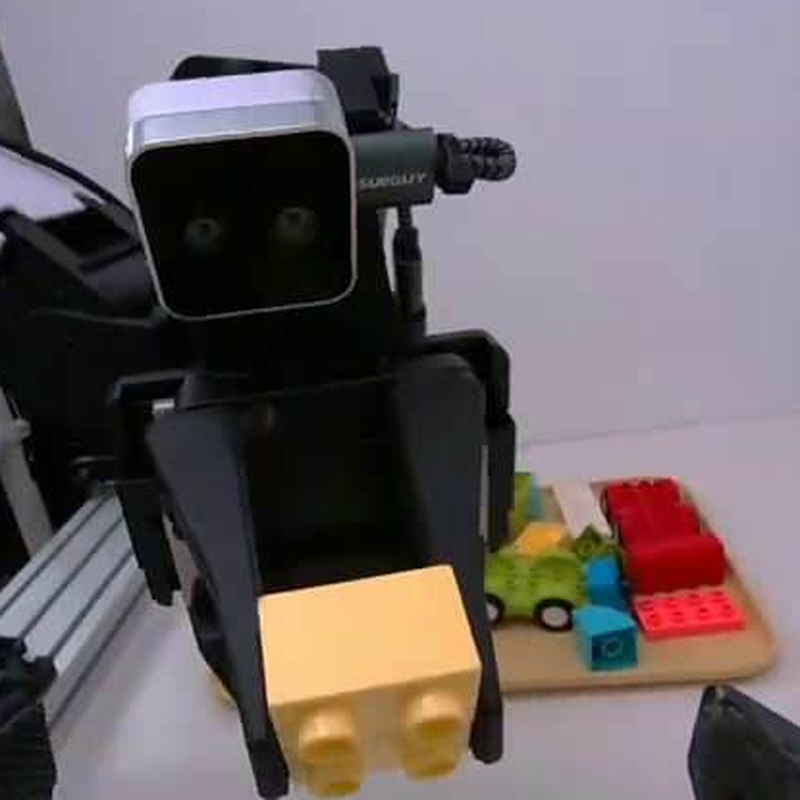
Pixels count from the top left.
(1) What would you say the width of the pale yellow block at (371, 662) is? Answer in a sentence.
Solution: For the pale yellow block at (371, 662), the width is 3.0 centimeters.
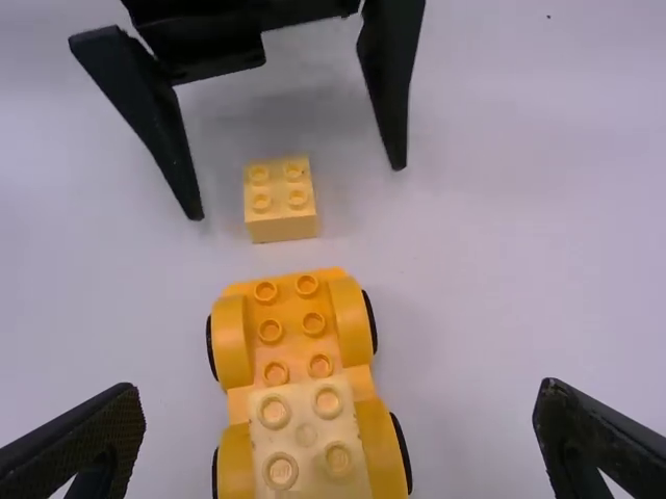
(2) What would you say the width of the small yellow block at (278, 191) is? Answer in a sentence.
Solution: For the small yellow block at (278, 191), the width is 3.3 centimeters.
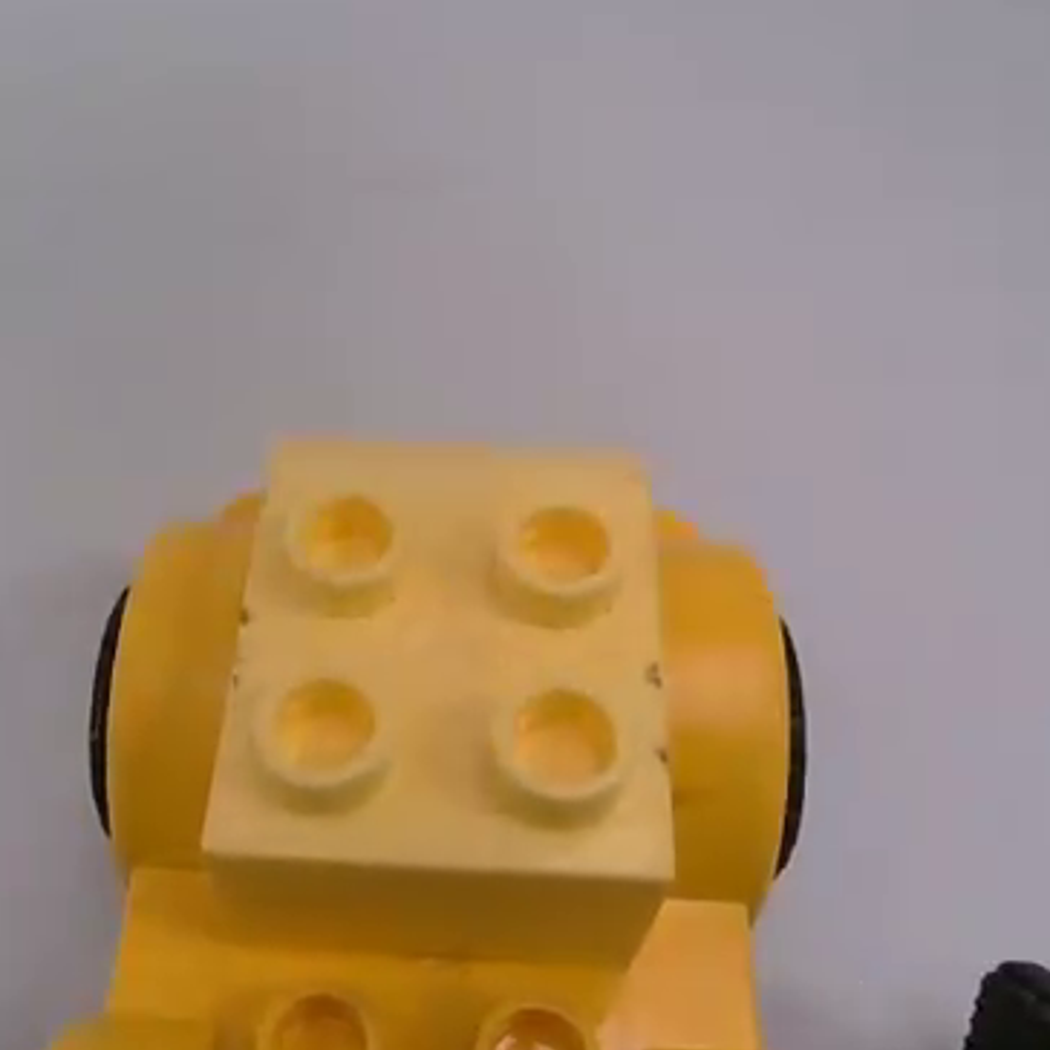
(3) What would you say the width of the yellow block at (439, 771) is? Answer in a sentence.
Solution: For the yellow block at (439, 771), the width is 3.2 centimeters.
